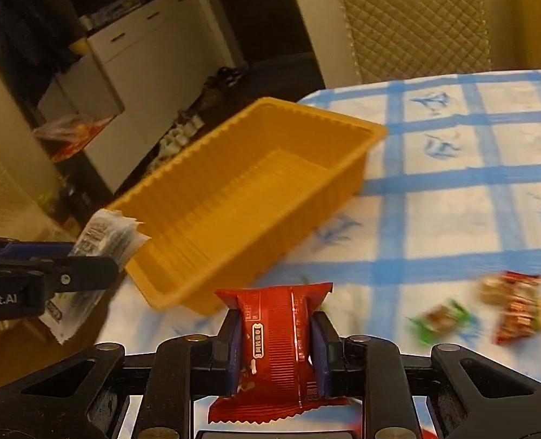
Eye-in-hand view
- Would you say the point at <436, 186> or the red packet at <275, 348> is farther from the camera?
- the point at <436, 186>
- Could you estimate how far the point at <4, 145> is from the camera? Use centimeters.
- 177.3 centimeters
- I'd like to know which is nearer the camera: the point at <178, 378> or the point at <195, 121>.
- the point at <178, 378>
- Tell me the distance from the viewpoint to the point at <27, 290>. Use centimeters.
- 15.5 centimeters
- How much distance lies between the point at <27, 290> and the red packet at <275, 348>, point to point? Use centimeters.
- 11.4 centimeters
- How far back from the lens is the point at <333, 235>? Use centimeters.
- 39.0 centimeters
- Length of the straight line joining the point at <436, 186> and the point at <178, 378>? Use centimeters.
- 37.2 centimeters
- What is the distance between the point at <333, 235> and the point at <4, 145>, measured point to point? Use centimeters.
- 205.6 centimeters
